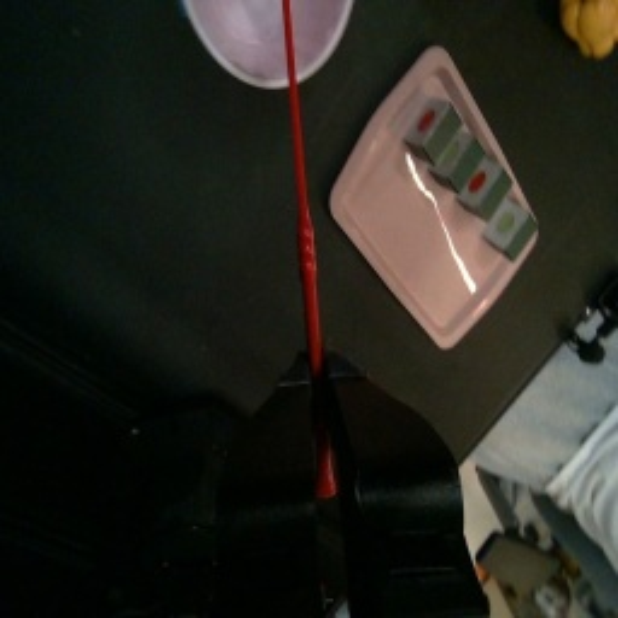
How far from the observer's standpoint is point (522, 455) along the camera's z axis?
687 mm

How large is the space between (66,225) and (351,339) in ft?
0.94

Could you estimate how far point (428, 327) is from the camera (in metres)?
0.43

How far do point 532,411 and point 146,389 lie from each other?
24.12 inches

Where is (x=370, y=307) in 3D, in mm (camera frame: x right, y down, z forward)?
(66, -4, 416)

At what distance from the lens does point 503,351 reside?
0.48 metres

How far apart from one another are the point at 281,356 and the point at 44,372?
22.8 centimetres

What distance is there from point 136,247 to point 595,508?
0.83 m

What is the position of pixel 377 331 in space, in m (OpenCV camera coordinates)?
(0.076, 0.017, 0.430)

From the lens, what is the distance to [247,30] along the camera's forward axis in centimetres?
29.5

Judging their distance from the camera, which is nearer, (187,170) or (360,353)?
(187,170)

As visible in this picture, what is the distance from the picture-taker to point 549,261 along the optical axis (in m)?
0.44

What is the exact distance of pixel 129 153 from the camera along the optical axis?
31.6 centimetres

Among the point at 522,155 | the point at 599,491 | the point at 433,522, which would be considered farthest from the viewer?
the point at 599,491

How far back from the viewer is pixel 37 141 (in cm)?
29.9

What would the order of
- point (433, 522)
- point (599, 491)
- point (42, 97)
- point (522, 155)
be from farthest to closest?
point (599, 491)
point (522, 155)
point (42, 97)
point (433, 522)

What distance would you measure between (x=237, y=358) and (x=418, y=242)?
0.698 ft

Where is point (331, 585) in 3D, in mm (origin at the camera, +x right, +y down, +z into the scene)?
(32, 305, 559)

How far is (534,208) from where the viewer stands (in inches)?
16.29

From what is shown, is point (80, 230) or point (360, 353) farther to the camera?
point (360, 353)

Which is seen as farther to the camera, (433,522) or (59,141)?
(59,141)

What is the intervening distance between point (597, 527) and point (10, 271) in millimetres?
946

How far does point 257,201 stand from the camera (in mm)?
351
